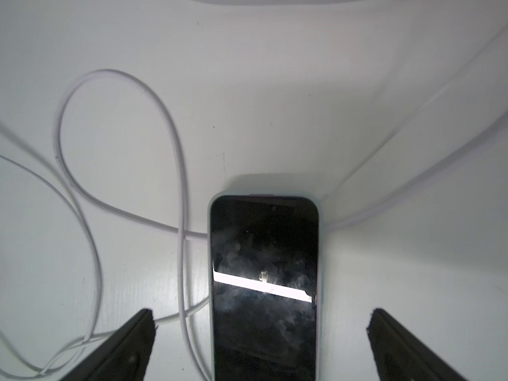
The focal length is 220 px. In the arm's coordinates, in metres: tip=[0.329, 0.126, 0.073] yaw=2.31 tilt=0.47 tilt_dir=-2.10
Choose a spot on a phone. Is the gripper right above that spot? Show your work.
Phone: at (264, 230)
Spot straight below the gripper: (273, 277)
Gap right in the image: about -0.006 m
Gap up in the image: about 0.028 m
Image right, in the arm's axes = (cos(yaw), sin(yaw)) = (cos(2.31), sin(2.31)) = (-0.674, 0.739)
Image up, in the arm's axes = (-sin(yaw), cos(yaw)) = (-0.739, -0.674)
Move = gap right * image right + gap up * image up = -0.006 * (-0.674, 0.739) + 0.028 * (-0.739, -0.674) = (-0.017, -0.023) m
New position = tip + move = (0.329, 0.126) + (-0.017, -0.023) = (0.312, 0.103) m
Length of the move = sqrt((-0.017)^2 + (-0.023)^2) = 0.029 m
Lined up (within 0.02 m)? 0.029 >= 0.02, so no
